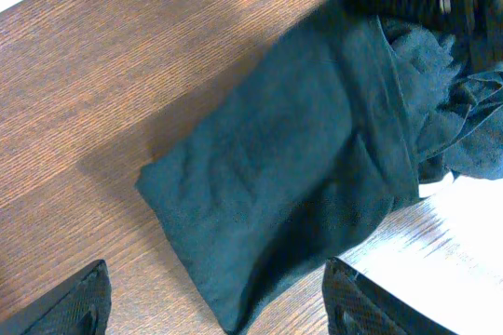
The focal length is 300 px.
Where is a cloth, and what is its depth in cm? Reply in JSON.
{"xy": [275, 189], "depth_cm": 26.8}
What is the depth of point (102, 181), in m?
0.275
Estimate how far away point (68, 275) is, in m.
0.269
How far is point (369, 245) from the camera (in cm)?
30.2
